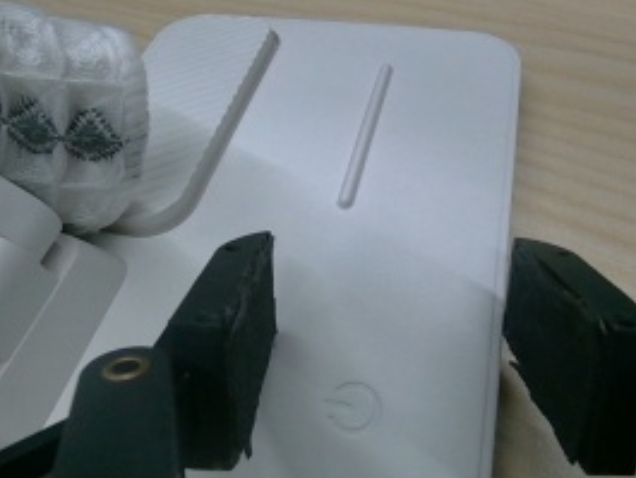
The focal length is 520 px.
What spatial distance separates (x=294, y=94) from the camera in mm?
154

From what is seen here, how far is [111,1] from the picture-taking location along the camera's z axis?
0.245 m

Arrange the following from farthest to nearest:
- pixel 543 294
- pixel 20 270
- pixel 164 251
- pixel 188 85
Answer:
pixel 188 85, pixel 164 251, pixel 20 270, pixel 543 294

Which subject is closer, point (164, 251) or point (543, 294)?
point (543, 294)

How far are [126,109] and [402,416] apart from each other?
8.3 cm

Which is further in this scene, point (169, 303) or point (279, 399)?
point (169, 303)

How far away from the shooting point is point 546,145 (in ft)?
0.486

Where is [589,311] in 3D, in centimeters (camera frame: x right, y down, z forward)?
(3.6, 1.0, 6.7)

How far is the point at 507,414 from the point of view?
0.105m

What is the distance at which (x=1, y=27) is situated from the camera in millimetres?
102

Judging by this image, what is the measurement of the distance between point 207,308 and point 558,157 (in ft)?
0.380

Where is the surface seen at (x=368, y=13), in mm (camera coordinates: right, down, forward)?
(20, -89, 205)

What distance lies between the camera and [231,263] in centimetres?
8.4

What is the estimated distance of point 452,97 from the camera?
0.147 metres

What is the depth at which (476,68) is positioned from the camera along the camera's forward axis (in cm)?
15.3

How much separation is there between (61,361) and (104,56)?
0.203 ft

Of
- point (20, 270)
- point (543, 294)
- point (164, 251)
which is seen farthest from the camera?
point (164, 251)

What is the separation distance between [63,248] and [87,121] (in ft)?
0.090

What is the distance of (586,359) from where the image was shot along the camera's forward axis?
66mm

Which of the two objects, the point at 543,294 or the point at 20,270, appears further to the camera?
the point at 20,270

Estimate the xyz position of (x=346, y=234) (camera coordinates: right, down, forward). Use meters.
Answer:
(0.007, -0.001, 0.123)

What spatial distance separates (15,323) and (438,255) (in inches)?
3.40
